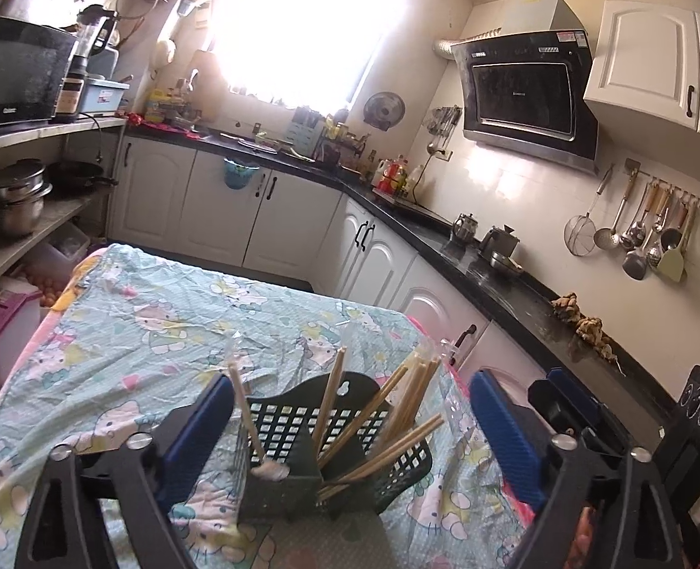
**Question:** What distance separates the spot at pixel x=314, y=206 from the camera? No need to be exact.
**Answer:** About 1.7 m.

**Question:** From where this photo was taken, how far away is the spot at pixel x=421, y=157? No need to be exact.
**Answer:** About 2.1 m.

**Question:** Which has more distance from the camera: the spot at pixel x=349, y=186 or the spot at pixel x=497, y=242?
**Answer:** The spot at pixel x=349, y=186.

**Question:** In this image, is the spot at pixel x=272, y=391 over 0.3 m away from the camera?
**Answer:** Yes.

**Question:** distance the spot at pixel x=421, y=157 and the spot at pixel x=349, y=186
No need to be exact.
**Answer:** About 0.8 m.

**Question:** How far away from the viewer does the spot at pixel x=522, y=280 sit? No need to be exact.
**Answer:** About 1.2 m.

